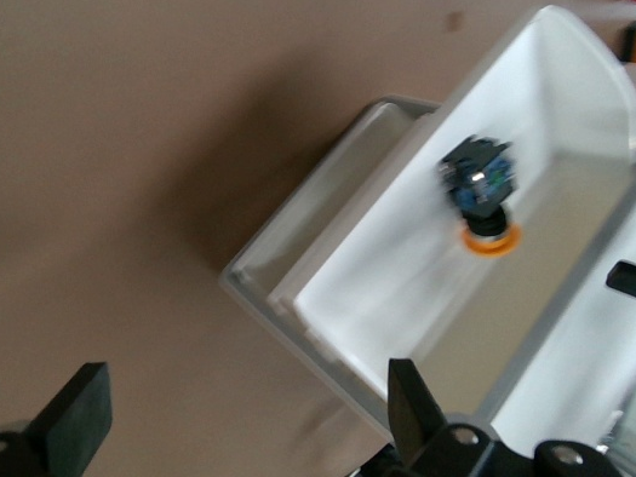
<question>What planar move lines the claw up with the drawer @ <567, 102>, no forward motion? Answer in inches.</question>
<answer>right 9.3 inches, up 4.5 inches</answer>
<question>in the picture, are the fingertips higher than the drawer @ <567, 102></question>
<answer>no</answer>
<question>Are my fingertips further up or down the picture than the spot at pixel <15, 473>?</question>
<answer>up</answer>
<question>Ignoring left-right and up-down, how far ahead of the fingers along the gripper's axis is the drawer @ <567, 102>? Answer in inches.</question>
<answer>about 8.5 inches</answer>
